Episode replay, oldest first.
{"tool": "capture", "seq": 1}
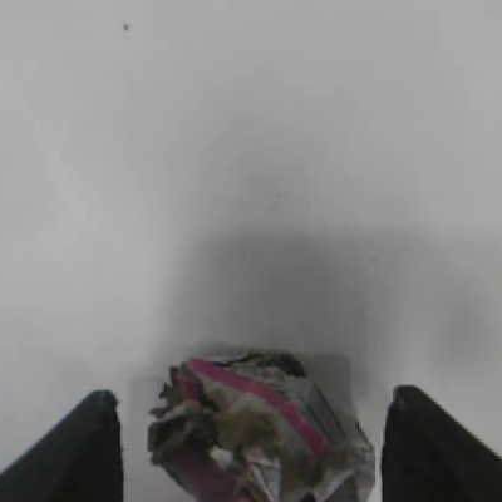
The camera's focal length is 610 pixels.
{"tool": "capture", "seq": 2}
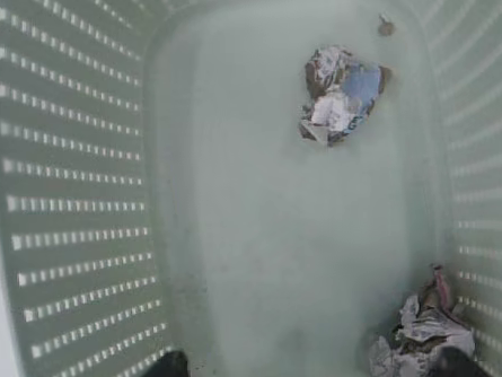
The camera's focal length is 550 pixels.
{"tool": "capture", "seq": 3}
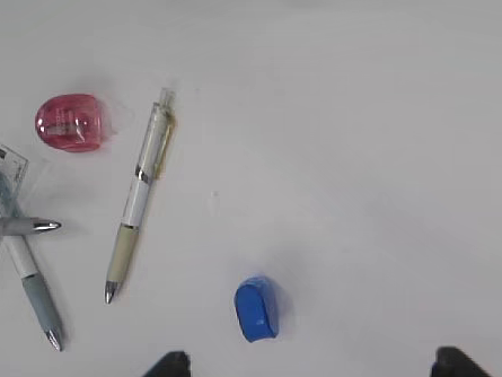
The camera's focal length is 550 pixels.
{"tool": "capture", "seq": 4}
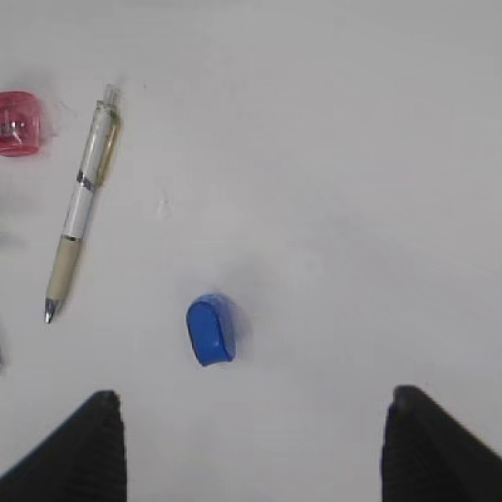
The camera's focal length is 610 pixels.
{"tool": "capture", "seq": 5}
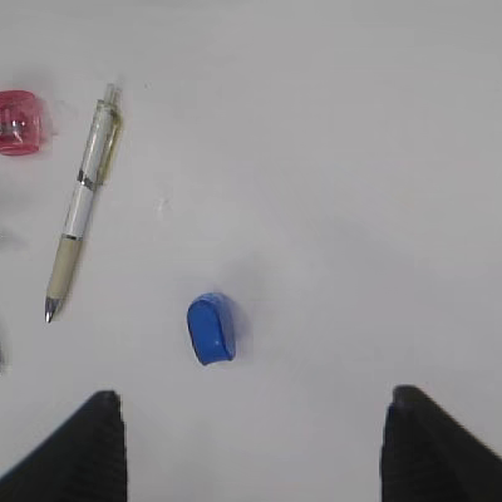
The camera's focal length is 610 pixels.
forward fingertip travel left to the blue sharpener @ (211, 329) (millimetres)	195
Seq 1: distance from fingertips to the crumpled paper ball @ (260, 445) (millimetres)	17
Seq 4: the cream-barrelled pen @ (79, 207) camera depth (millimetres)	372
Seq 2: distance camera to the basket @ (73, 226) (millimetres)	193
